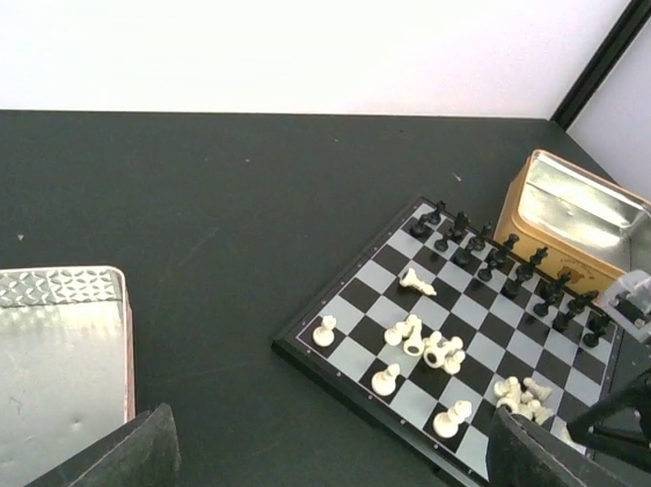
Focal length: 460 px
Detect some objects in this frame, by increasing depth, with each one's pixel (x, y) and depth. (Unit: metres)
1. white chess piece: [446, 423]; 0.359 m
2. white chess piece: [383, 382]; 0.372 m
3. white chess piece: [323, 336]; 0.388 m
4. white chess piece: [414, 346]; 0.394 m
5. white chess piece: [541, 393]; 0.398 m
6. white chess piece: [394, 336]; 0.402 m
7. white chess piece: [409, 279]; 0.442 m
8. black chess piece: [561, 322]; 0.464 m
9. black chess piece: [541, 309]; 0.468 m
10. black chess piece: [485, 273]; 0.484 m
11. black chess piece: [441, 244]; 0.497 m
12. black chess piece: [419, 229]; 0.504 m
13. black chess piece: [461, 221]; 0.510 m
14. black chess piece: [480, 241]; 0.512 m

